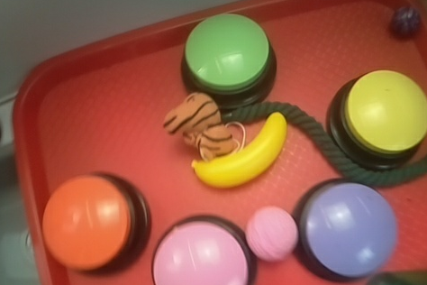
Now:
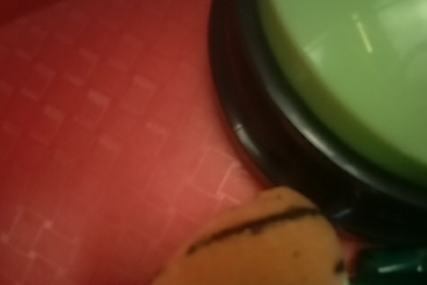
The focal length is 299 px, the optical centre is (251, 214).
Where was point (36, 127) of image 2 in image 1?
[142, 85]
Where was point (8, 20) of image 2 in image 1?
[132, 57]
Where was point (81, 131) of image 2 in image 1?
[154, 87]
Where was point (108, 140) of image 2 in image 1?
[161, 89]
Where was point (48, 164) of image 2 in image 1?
[145, 94]
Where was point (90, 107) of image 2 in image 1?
[156, 81]
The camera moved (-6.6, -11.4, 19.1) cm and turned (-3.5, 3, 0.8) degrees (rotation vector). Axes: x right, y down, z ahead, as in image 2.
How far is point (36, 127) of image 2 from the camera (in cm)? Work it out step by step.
In image 1: (142, 85)
Lens distortion: too large to triangulate
Depth ≈ 6.8 cm
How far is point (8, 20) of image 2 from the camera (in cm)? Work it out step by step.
In image 1: (132, 57)
Lens distortion: too large to triangulate
Depth ≈ 6.9 cm
